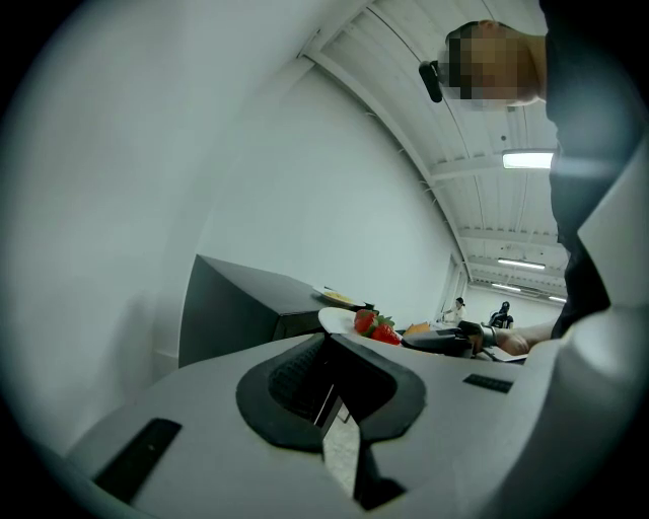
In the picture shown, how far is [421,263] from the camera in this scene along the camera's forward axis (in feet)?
6.425

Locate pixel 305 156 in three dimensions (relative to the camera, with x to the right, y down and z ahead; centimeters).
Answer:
(-12.9, -67.7, 89.7)

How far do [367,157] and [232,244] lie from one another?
128.1cm

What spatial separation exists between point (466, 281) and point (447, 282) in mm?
2059

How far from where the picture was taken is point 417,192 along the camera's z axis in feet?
5.615

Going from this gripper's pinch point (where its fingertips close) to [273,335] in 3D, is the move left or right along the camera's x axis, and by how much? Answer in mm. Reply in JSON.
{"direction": "left", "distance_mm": 69}

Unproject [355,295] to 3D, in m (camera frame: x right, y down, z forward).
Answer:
(0.263, 0.321, 1.301)

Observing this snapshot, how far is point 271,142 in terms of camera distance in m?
0.762

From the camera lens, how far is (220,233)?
0.700 meters

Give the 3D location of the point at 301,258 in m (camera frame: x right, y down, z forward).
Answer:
(-0.153, 0.001, 0.982)

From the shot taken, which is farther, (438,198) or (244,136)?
(438,198)

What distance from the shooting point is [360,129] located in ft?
3.658

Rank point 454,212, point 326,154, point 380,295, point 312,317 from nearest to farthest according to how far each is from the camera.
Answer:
point 312,317, point 326,154, point 380,295, point 454,212

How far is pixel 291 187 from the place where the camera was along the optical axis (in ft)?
2.883

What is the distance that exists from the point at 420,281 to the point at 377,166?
1.674 meters

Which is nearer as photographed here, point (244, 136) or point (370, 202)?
point (244, 136)

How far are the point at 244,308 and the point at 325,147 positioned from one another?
3.827 ft

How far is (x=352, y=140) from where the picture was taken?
1.082 meters

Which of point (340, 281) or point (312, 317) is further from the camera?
point (340, 281)

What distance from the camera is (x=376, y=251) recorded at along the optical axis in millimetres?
1380

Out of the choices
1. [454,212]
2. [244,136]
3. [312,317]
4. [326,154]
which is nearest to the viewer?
[312,317]

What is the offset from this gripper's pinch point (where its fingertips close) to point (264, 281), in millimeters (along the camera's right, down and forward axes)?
(-151, -1, 231)

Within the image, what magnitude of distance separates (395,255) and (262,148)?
153.1 centimetres

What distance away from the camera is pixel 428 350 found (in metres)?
0.172

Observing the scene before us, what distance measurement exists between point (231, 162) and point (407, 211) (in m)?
1.726

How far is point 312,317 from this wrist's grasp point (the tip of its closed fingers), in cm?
12.9

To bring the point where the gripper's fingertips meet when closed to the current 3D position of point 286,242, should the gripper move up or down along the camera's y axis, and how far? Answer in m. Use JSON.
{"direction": "up", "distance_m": 0.152}
